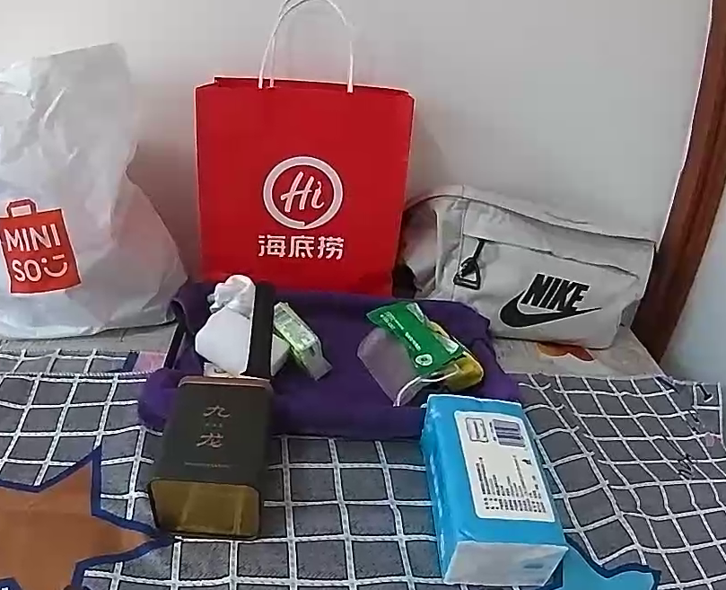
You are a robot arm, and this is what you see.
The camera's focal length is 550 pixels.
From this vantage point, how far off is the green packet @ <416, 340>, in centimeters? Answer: 56.4
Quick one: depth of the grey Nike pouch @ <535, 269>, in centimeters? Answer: 66.2
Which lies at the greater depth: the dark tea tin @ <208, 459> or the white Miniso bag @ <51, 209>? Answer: white Miniso bag
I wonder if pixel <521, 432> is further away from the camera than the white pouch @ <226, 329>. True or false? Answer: false
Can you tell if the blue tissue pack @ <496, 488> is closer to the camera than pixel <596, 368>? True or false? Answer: true
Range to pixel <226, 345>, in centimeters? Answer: 50.9
